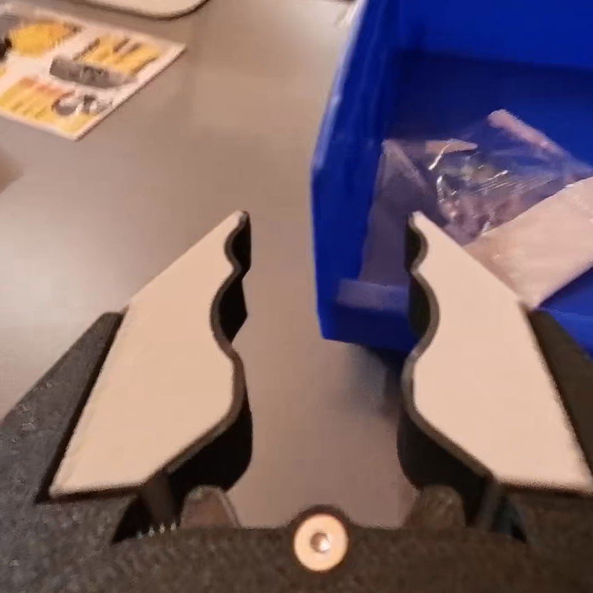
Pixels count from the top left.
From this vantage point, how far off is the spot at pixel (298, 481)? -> About 18.2 centimetres
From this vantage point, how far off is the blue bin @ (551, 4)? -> About 28.6 centimetres
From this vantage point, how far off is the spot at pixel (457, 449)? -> About 6.7 centimetres
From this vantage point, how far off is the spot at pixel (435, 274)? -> About 10.2 centimetres
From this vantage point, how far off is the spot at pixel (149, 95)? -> About 32.6 centimetres
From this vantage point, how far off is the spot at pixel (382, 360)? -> About 20.5 centimetres
